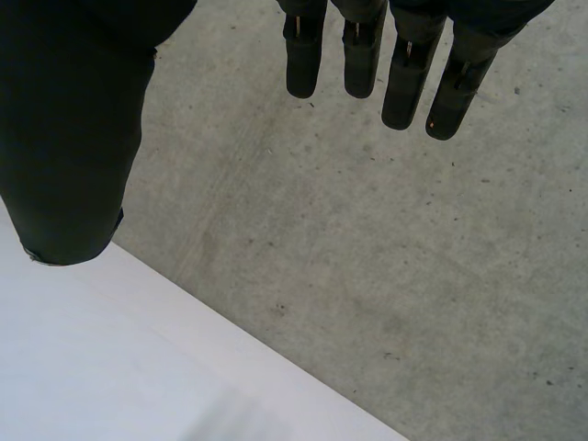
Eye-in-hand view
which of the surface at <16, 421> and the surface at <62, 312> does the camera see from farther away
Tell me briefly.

the surface at <62, 312>

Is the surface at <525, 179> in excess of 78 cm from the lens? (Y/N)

N

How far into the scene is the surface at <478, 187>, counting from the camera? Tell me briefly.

59.6 cm or so.

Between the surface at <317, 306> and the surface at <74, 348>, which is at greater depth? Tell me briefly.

The more distant is the surface at <317, 306>.

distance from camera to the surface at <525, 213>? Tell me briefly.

58.1 cm from the camera.

